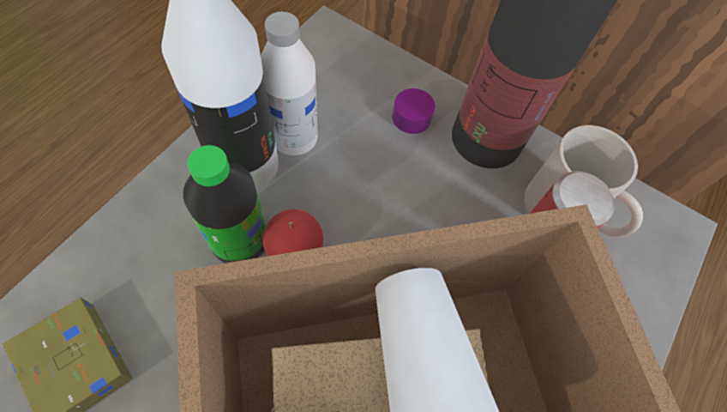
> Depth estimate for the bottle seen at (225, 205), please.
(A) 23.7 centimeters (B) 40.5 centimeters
B
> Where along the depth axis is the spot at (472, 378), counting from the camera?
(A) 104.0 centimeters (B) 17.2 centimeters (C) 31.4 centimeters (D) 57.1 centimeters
C
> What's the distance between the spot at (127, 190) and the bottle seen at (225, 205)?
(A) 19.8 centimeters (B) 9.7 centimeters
A
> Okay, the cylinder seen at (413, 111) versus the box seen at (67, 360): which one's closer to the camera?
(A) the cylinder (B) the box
B
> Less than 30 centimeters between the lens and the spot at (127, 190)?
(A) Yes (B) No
B
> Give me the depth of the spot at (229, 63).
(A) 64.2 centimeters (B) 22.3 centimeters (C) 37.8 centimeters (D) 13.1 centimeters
C
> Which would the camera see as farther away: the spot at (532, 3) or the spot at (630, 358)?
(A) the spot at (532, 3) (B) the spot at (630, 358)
A
